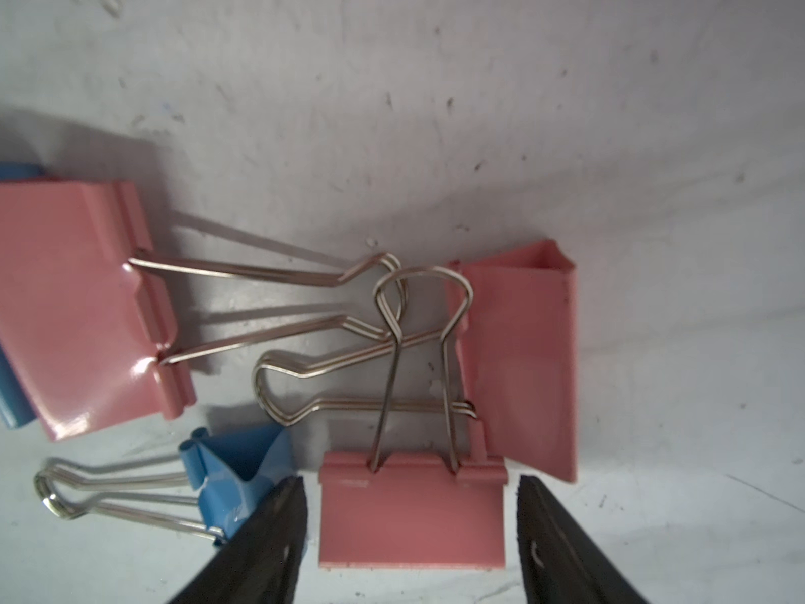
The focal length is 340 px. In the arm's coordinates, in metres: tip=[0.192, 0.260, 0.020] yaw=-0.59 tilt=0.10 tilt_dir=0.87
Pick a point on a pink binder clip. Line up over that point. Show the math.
Pink binder clip: pixel (411, 517)
Going straight down, the gripper lands at: (414, 495)
Offset right in the picture ≈ -0.001 m
Offset up in the picture ≈ -0.003 m
Picture right, in the arm's axes = (cos(yaw), sin(yaw)) = (cos(-0.59), sin(-0.59)) = (0.831, -0.556)
Picture up, in the arm's axes = (-sin(yaw), cos(yaw)) = (0.556, 0.831)
Move = offset right × picture right + offset up × picture up = -0.001 × (0.831, -0.556) + (-0.003) × (0.556, 0.831) = (-0.002, -0.002) m
New position = tip + move = (0.192, 0.260) + (-0.002, -0.002) = (0.190, 0.258) m
Distance to move = √((-0.002)² + (-0.002)²) = 0.003 m
Already lined up (within 0.02 m)? 0.003 < 0.02, so yes
